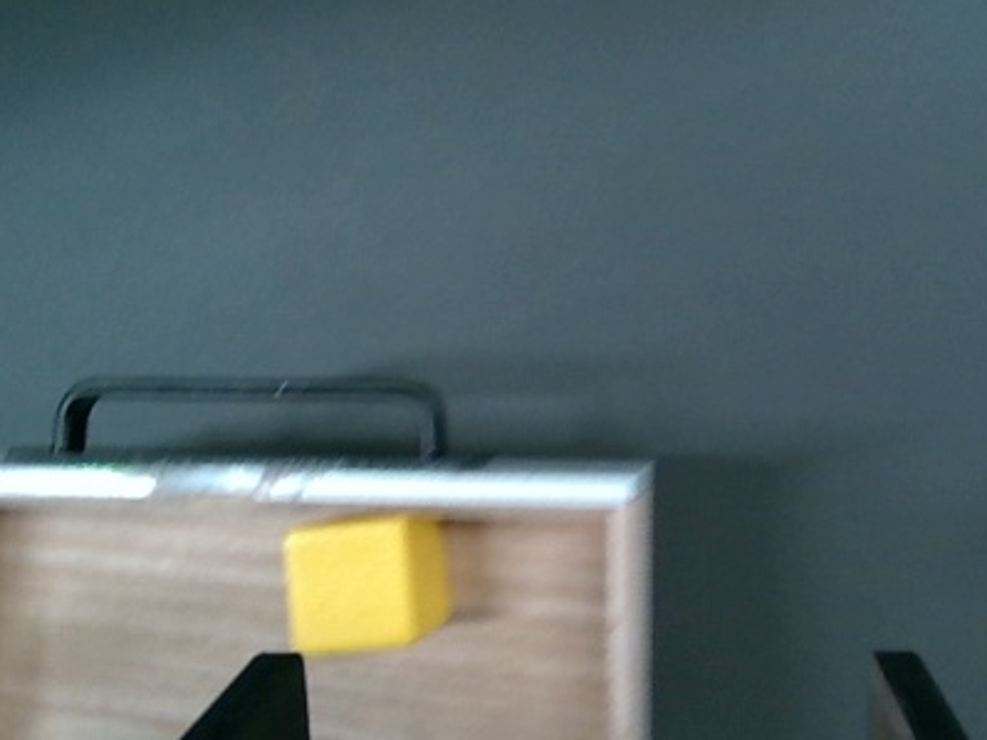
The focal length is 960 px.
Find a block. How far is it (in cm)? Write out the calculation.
Location: (367, 585)
Opposite edges: (288, 591), (448, 578)
Size in the image = √((448 - 288)² + (591 - 578)²) = 161 px
Real size ≈ 6.5 cm
Depth = focal length × real size / size in the image = 960 × 6.5 / 161 = 38.8 cm
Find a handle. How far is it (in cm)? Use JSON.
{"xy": [253, 387], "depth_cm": 50.9}
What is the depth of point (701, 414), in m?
0.500
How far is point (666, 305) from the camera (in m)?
0.496
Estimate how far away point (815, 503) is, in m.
0.498
